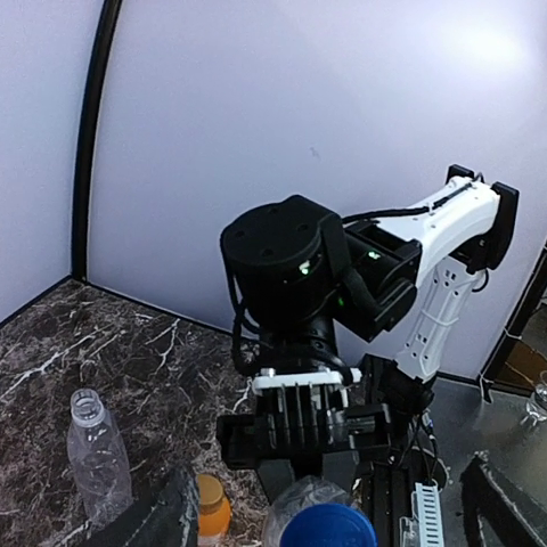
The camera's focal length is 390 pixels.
From the camera's view, to sweep the orange bottle at (214, 512) away from the gripper, do you sweep to the left?
yes
If a point cloud filter discards everything beyond a cutoff distance, which of the blue cap at (328, 523) or the orange bottle at (214, 512) could survive while the other is cut?
the blue cap
Shove the blue cap at (328, 523) away from the orange bottle at (214, 512): does it go right or left in this picture?
right
